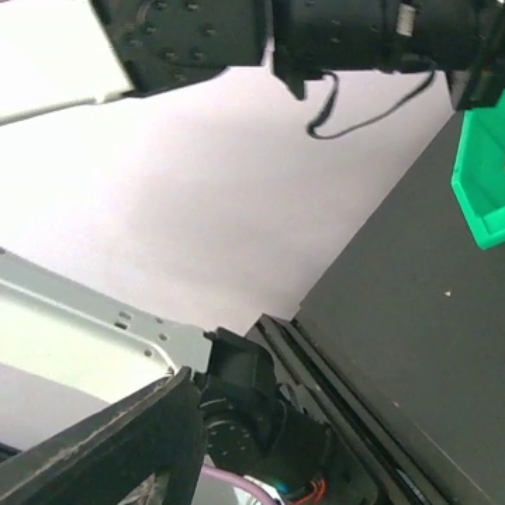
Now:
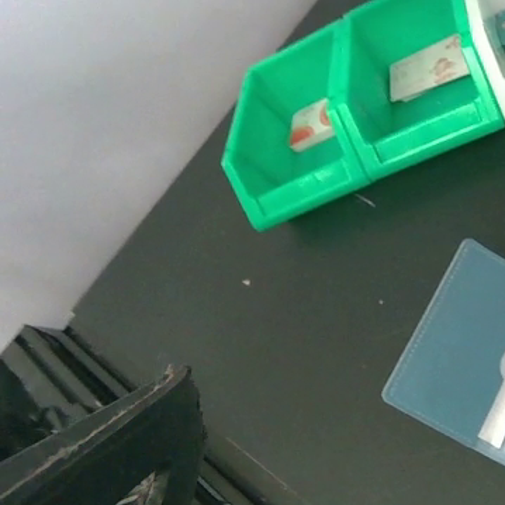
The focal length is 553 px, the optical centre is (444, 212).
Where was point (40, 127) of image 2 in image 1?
[286, 147]
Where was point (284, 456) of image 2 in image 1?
[479, 460]
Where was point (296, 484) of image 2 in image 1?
[489, 489]
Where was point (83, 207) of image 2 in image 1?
[312, 216]
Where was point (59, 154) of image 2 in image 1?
[299, 170]
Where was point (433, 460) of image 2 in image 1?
out of view
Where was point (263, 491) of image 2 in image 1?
[458, 490]
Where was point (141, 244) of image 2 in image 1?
[356, 251]
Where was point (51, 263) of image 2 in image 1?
[285, 263]
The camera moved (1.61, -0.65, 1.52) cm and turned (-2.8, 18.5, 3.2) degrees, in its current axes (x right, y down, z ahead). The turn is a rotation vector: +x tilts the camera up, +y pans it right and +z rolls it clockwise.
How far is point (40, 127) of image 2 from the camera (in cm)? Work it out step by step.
Match in image 1: (286, 147)
Lens distortion: too large to triangulate
Depth ≈ 61.7 cm
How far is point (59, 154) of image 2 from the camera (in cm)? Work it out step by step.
Match in image 1: (299, 170)
Lens distortion: too large to triangulate
Depth ≈ 63.6 cm
